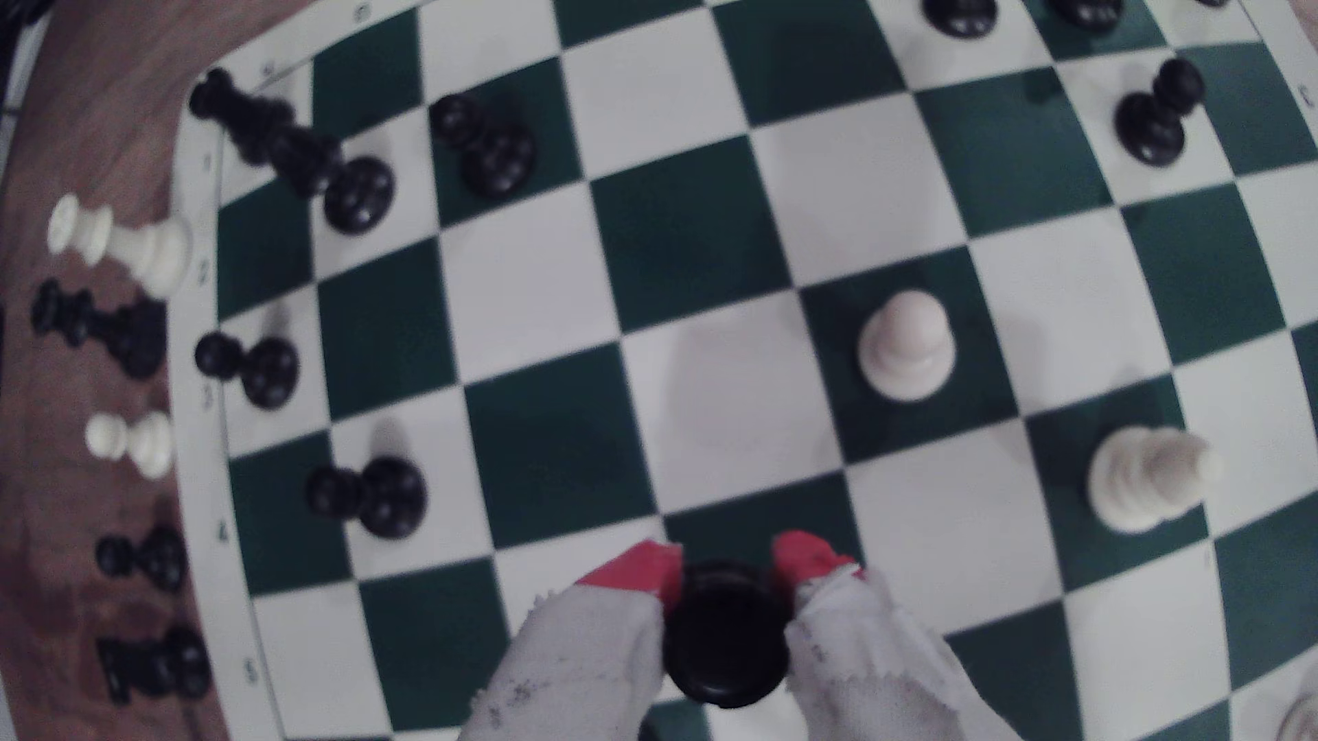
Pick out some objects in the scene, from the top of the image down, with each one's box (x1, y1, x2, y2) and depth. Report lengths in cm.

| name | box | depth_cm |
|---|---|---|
| green and white chessboard | [170, 0, 1318, 741] | 16.1 |
| white chess piece | [47, 193, 192, 301] | 19.8 |
| white chess piece | [858, 290, 956, 402] | 14.0 |
| white chess piece | [85, 411, 174, 480] | 19.1 |
| white chess piece | [1088, 426, 1225, 534] | 12.8 |

